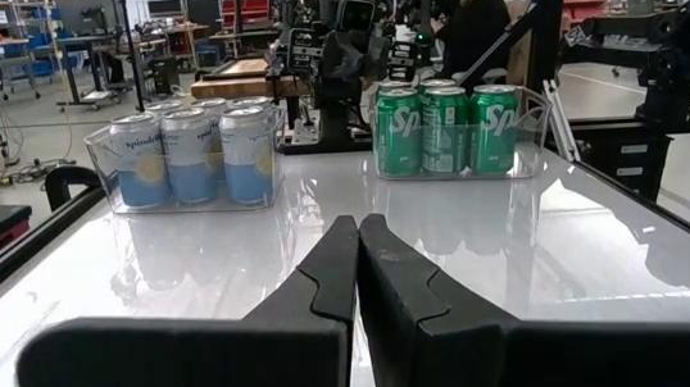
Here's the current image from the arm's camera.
Work out how long the silver-topped can at (136, 146) is. Answer in m.
Answer:
0.125 m
Width across the silver-topped can at (136, 146), please. Answer in m.
Answer:
0.059 m
Tell me how wide the green soda can at (444, 118) is. Answer in m.
Answer:
0.061 m
